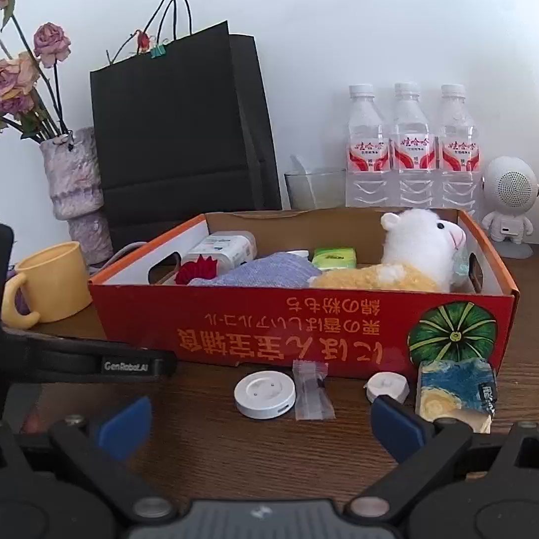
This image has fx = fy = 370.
If a robot mixed up left and right and fetched what it thought was the right one of the white disc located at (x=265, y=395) and the painted tissue pack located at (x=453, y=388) in this image, which would it bring, the painted tissue pack or the white disc? -> The white disc
If the painted tissue pack were moved halfway toward the white disc, would it then be left of the white disc in the camera's view? -> No
To crop the small white cap located at (x=392, y=384) out of the photo while keeping the white plush toy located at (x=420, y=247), which edge should you trim from: bottom or top? -> Bottom
If this image were split down the middle into two tiles, which tile would hold the white plush toy, left or right? -> Right
